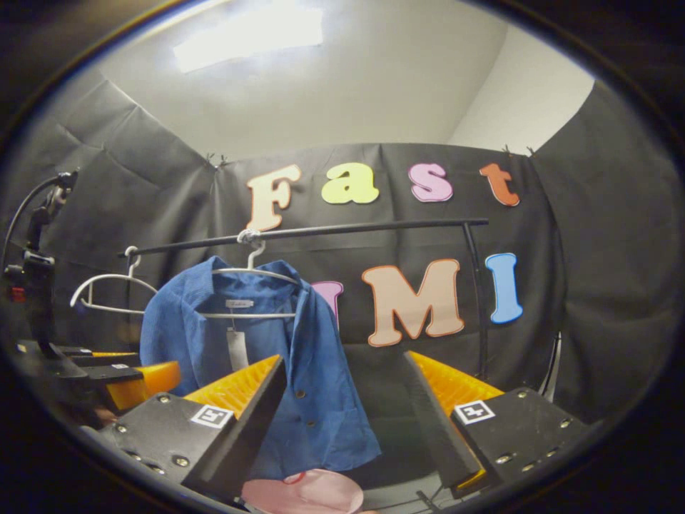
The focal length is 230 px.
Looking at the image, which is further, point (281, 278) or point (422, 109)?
point (422, 109)

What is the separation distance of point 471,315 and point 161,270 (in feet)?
3.455

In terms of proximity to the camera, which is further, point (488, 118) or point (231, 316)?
point (488, 118)

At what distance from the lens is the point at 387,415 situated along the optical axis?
22.53 inches

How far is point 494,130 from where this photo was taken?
1256mm

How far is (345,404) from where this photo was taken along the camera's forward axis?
0.374 metres

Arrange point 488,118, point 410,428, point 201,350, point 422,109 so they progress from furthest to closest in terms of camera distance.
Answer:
point 422,109 → point 488,118 → point 410,428 → point 201,350

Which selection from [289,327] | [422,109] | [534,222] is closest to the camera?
[289,327]

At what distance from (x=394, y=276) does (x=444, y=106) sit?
2252 mm

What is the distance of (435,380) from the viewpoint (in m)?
0.100

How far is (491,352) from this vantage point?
0.614 metres

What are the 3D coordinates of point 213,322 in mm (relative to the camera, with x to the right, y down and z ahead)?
(-213, 121, 321)

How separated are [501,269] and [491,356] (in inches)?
14.44

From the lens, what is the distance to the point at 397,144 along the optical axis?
103.6 cm

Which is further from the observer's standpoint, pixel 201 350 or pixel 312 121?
pixel 312 121

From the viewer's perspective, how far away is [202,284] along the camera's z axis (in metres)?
0.291

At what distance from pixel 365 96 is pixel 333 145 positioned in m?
1.241

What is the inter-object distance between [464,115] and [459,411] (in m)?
2.723

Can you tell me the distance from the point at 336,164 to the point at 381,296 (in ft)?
2.337

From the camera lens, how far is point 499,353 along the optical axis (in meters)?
0.607

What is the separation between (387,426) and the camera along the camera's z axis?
0.553m

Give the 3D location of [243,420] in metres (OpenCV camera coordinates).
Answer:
(-0.040, 0.074, 0.063)

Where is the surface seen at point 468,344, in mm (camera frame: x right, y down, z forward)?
(426, 331, 636)
